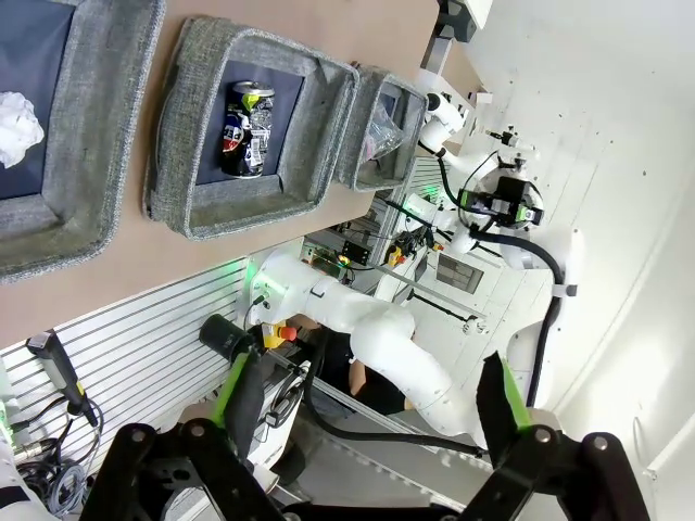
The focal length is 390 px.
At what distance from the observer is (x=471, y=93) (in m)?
2.374

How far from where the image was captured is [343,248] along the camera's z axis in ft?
6.899

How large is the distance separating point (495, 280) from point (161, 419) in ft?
9.516

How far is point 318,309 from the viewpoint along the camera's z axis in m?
0.915

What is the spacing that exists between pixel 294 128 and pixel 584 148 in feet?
10.043

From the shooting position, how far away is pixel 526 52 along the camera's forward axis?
278.2 centimetres

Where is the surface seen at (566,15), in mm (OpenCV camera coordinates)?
(1790, -2104, 2491)

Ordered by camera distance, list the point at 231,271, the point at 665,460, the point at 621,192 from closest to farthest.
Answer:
the point at 231,271 → the point at 665,460 → the point at 621,192

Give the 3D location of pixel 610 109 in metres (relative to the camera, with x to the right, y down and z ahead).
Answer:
(2.113, -1.289, 2.573)

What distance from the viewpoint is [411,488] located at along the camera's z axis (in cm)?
274.1

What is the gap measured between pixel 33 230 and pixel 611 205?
349.0 centimetres

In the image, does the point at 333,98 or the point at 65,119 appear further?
the point at 333,98

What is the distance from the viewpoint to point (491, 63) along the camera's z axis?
2.953 meters

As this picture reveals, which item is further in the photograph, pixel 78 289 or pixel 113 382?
pixel 113 382

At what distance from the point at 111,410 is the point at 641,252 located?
355.0 centimetres

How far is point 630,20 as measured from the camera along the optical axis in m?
2.202

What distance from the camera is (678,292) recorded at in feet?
7.009

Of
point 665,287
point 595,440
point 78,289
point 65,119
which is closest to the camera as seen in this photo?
point 595,440

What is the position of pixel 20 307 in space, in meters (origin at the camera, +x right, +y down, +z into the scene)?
(-0.321, 0.040, 0.281)

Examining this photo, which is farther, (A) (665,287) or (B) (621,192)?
(B) (621,192)

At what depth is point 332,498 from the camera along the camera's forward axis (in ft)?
8.553

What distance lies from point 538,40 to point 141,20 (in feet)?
11.410

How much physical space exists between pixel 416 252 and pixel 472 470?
1.981 m
